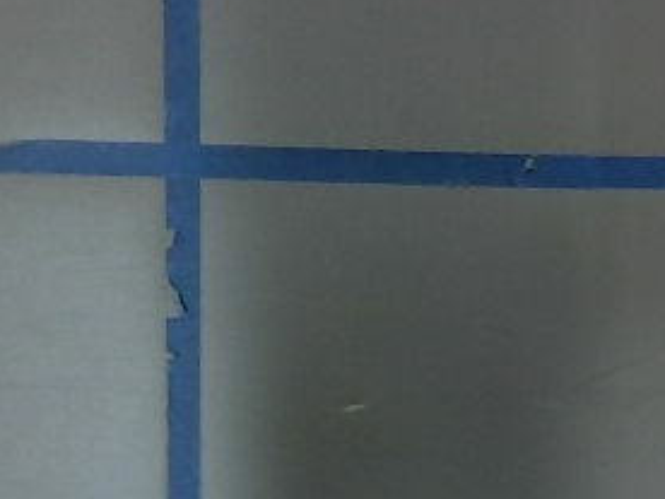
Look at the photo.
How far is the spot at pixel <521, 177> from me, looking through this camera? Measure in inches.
13.1 in
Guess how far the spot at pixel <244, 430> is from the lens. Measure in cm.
34.6 cm
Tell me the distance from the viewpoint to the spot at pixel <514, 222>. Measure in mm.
335 mm
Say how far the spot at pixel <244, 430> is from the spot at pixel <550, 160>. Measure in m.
0.124 m
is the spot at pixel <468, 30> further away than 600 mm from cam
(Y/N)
N
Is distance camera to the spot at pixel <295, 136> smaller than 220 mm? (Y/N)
N
